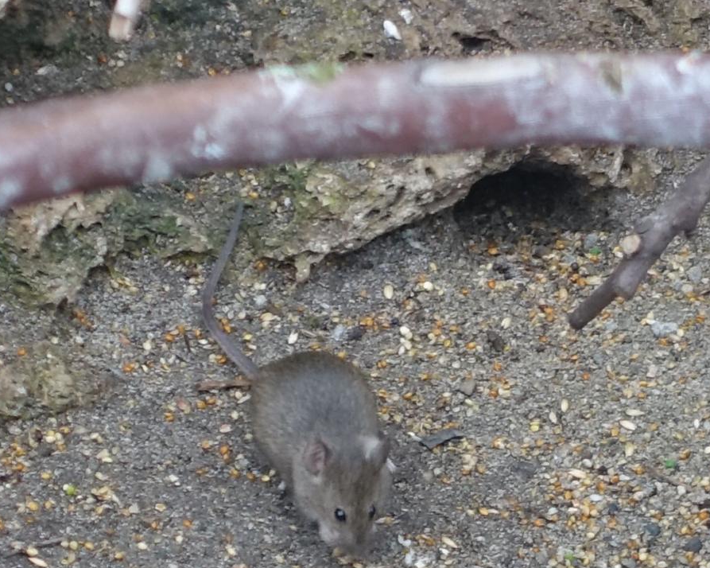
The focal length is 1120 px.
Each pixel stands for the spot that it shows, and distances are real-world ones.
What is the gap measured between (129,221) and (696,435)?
2149mm

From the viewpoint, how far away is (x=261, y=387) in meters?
3.82

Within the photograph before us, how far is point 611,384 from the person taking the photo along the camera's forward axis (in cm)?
403

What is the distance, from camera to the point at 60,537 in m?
3.57

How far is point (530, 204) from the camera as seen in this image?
456 centimetres

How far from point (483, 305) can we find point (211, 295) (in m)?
1.03

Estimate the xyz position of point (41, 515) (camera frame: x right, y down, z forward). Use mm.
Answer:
(-1021, 755, 3610)

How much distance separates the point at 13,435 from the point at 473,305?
68.5 inches

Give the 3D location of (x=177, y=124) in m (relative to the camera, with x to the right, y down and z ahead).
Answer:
(-0.15, -0.13, 0.94)

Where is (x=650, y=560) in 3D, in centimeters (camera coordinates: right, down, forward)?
(96, 90, 362)

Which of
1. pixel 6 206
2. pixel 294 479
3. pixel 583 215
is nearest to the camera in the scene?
pixel 6 206

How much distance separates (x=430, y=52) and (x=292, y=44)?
50 centimetres

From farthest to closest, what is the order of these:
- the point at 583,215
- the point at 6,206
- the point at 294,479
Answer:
the point at 583,215 → the point at 294,479 → the point at 6,206

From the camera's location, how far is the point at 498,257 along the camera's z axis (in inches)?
173

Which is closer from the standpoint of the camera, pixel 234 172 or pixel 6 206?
pixel 6 206

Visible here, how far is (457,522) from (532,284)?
105 centimetres

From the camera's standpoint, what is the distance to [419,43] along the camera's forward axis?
4.06m

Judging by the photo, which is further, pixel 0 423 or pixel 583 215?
pixel 583 215

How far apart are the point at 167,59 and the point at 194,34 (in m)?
0.14

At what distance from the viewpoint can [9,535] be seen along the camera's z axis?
3.54 metres

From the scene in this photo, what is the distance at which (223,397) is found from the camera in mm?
4003

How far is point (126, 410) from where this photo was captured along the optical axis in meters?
3.90

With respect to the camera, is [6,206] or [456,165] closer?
[6,206]
